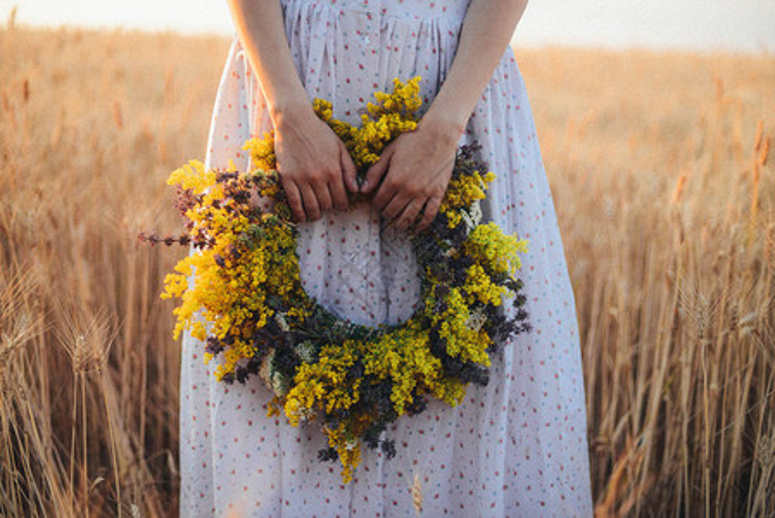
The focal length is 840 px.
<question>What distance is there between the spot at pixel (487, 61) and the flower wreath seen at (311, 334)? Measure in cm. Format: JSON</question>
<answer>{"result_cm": 45.0}</answer>
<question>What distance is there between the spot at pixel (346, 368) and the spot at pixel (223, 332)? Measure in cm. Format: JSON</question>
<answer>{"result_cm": 17.2}</answer>
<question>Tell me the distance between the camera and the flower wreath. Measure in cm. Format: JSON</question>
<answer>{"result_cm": 115.8}</answer>
